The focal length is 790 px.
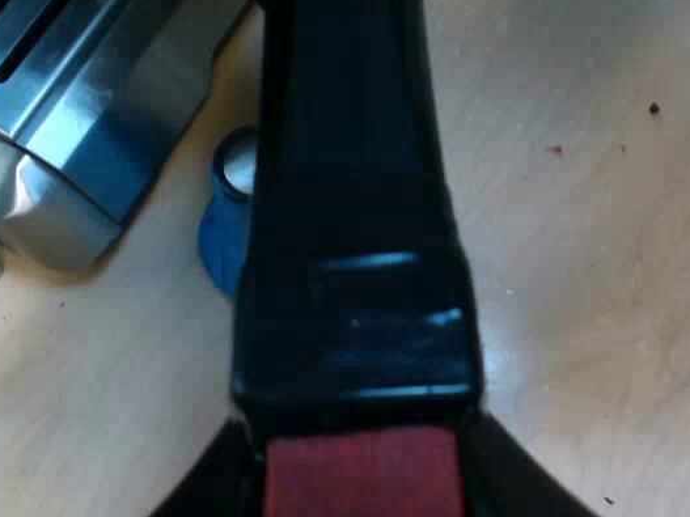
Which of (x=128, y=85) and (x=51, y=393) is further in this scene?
(x=51, y=393)

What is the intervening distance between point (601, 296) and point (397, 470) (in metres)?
0.21

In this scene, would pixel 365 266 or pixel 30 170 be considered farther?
pixel 30 170

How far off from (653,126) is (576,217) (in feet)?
0.15

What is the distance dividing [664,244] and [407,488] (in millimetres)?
224

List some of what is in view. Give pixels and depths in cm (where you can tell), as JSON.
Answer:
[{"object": "blue tamper", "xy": [220, 227]}, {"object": "tabletop", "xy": [593, 194], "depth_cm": 28.3}]

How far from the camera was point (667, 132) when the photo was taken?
0.951 ft

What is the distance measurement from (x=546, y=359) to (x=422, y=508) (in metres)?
0.20

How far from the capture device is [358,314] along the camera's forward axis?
0.08 metres

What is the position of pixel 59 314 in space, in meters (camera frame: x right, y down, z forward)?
(-0.097, 0.019, 0.270)

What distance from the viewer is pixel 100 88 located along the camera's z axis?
23.6 cm

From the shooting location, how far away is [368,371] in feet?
0.27

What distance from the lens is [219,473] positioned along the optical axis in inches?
3.52

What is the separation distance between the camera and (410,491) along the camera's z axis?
0.265 feet

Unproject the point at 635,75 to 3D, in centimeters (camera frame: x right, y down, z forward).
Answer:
(10.7, -6.7, 29.7)

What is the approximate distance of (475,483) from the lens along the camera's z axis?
8.9cm

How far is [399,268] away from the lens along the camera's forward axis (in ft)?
0.28

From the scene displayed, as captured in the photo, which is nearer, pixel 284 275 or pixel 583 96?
pixel 284 275
